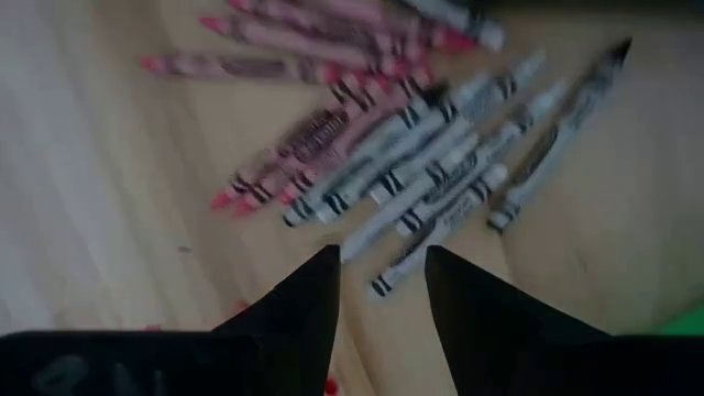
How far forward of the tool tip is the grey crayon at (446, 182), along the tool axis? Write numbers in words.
Five centimetres

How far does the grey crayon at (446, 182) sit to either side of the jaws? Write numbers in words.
Right: three centimetres

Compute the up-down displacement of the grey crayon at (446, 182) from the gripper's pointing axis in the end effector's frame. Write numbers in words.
Up: one centimetre

